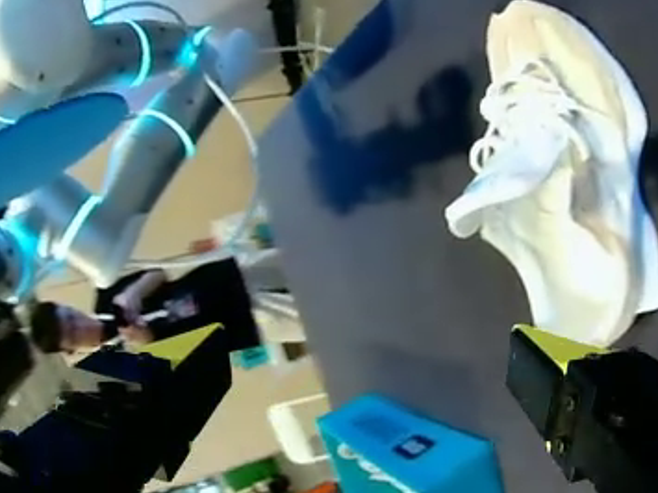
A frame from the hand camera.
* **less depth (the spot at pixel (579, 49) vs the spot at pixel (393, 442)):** the spot at pixel (579, 49)
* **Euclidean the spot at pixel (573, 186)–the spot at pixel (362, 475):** 32 inches
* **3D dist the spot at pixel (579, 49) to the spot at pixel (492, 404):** 18 inches
